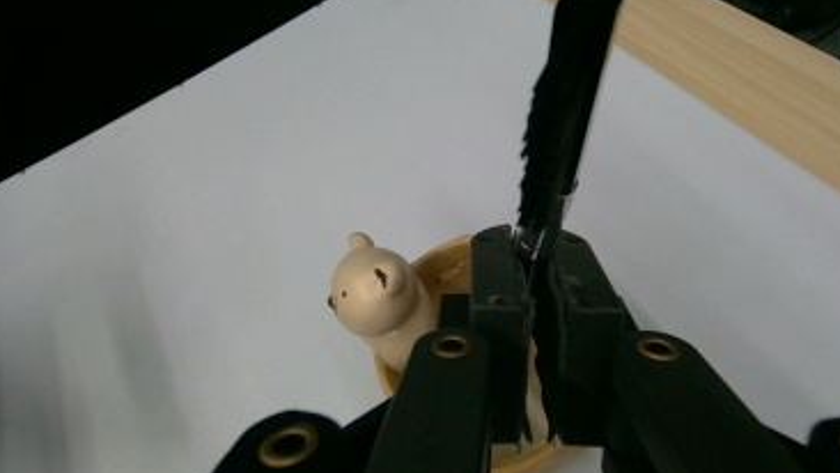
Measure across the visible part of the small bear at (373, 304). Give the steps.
True size ≈ 2.6 cm
Opposite edges: (350, 330), (410, 266)
Size in pixels = sqrt((410 - 350)^2 + (330 - 266)^2) = 88 px
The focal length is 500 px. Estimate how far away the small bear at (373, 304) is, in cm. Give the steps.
Depth = focal length * true size / size in pixels = 500 * 2.6 / 88 = 14.8 cm
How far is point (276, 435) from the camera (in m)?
0.059
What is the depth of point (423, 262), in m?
0.171
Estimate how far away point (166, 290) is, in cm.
28.6
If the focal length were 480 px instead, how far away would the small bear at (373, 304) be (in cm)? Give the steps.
Depth = focal length * true size / size in pixels = 480 * 2.6 / 88 = 14.2 cm
